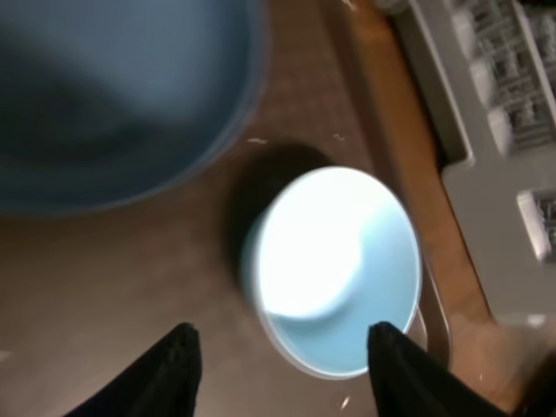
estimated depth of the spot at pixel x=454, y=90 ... 30.3 centimetres
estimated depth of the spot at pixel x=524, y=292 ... 32.3 centimetres
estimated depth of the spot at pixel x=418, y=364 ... 6.9 centimetres
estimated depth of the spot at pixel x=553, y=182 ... 27.5 centimetres
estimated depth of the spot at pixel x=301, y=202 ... 25.5 centimetres
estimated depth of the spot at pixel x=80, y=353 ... 18.9 centimetres
